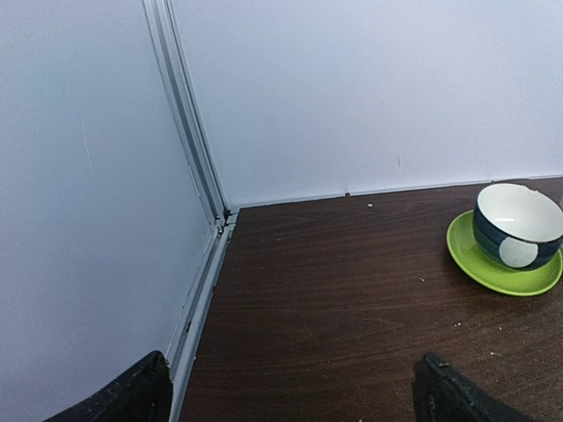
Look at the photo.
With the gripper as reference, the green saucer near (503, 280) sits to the right.
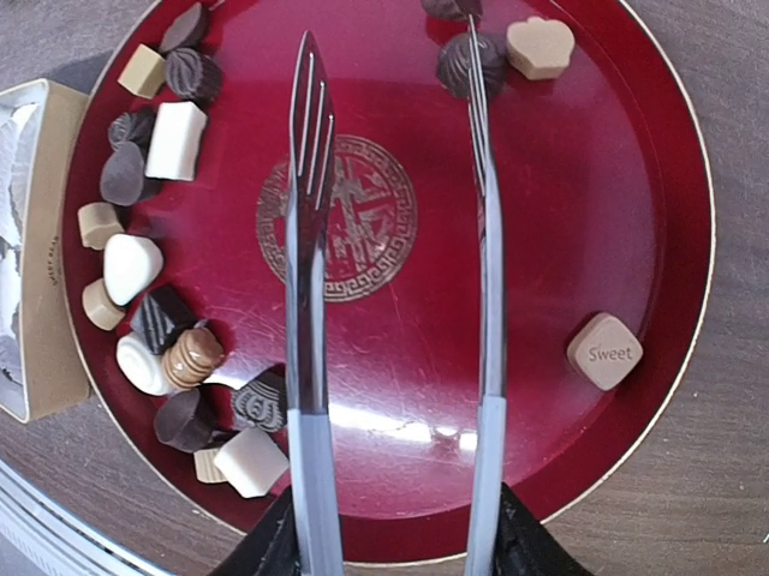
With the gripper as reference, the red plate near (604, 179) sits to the right.
